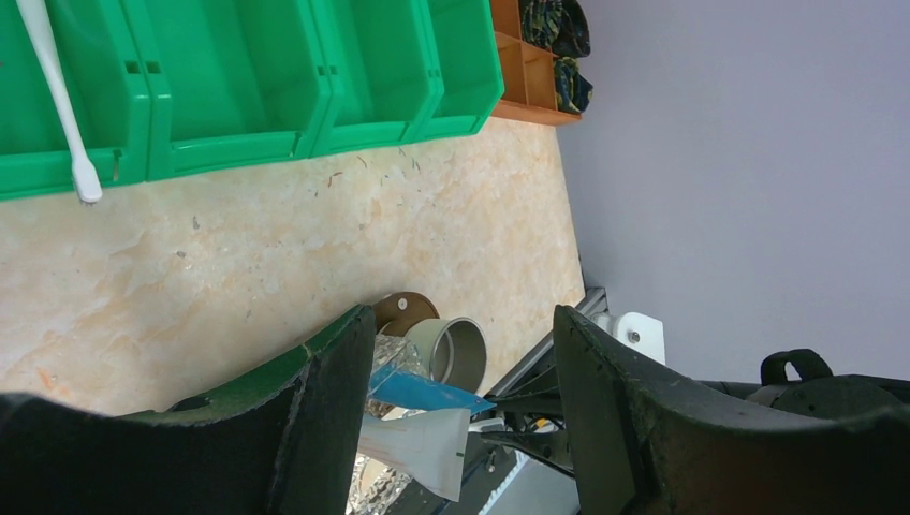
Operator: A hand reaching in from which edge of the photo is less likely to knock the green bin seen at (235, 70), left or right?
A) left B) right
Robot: B) right
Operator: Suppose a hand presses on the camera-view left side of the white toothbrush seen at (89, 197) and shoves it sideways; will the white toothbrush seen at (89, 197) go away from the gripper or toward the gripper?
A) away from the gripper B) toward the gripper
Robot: B) toward the gripper
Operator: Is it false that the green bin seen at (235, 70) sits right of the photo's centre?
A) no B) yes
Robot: B) yes
